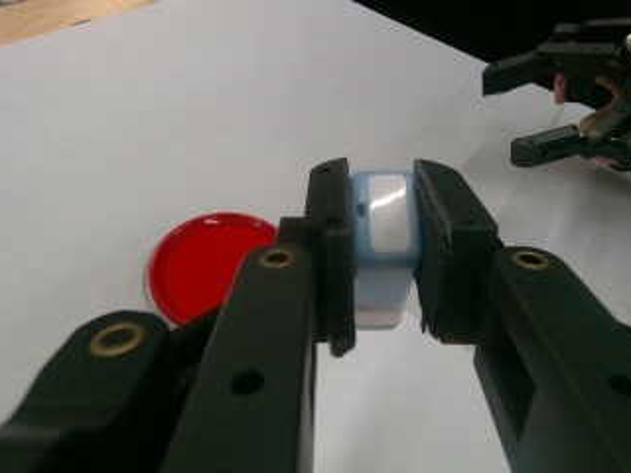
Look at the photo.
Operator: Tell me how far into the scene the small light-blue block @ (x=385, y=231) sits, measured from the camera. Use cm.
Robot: 10.2 centimetres
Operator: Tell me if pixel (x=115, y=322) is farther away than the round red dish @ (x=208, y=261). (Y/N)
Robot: N
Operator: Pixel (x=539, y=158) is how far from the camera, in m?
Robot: 0.262 metres
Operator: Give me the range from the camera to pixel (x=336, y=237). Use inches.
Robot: 3.3 inches
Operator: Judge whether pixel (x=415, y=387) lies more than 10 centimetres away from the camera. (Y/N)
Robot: Y
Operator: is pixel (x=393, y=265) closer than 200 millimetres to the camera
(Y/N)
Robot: Y
